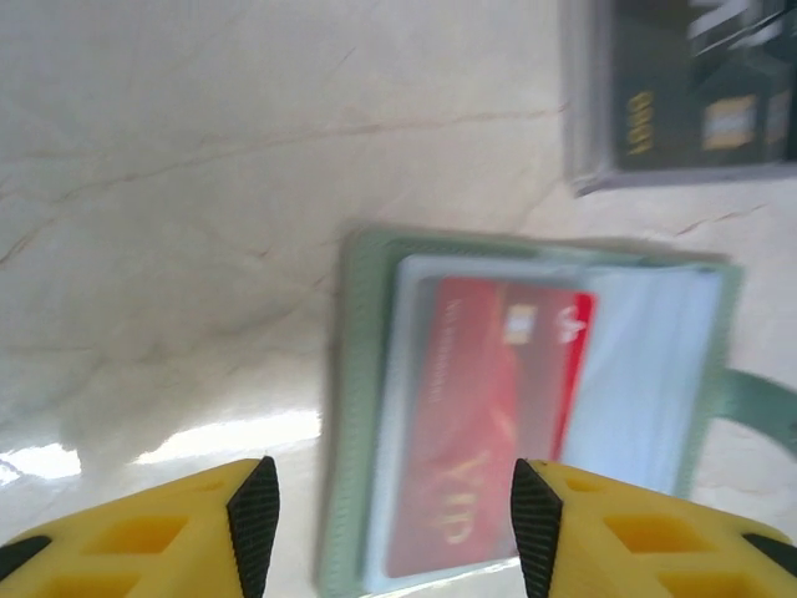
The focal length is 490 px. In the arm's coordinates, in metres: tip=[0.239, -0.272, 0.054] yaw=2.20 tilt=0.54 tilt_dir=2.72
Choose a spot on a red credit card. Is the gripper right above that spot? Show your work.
Red credit card: pixel (504, 354)
Spot straight below the gripper: (325, 411)
Offset right in the image ≈ 0.048 m
Offset up in the image ≈ 0.010 m
Image right, in the arm's axes = (cos(yaw), sin(yaw)) = (cos(2.20), sin(2.20)) = (-0.589, 0.808)
Image up, in the arm's axes = (-sin(yaw), cos(yaw)) = (-0.808, -0.589)
Move = offset right * image right + offset up * image up = 0.048 * (-0.589, 0.808) + 0.010 * (-0.808, -0.589) = (-0.036, 0.033) m
New position = tip + move = (0.239, -0.272) + (-0.036, 0.033) = (0.203, -0.239) m
Length of the move = sqrt((-0.036)^2 + 0.033^2) = 0.049 m
Lined up (within 0.02 m)? 0.049 >= 0.02, so no
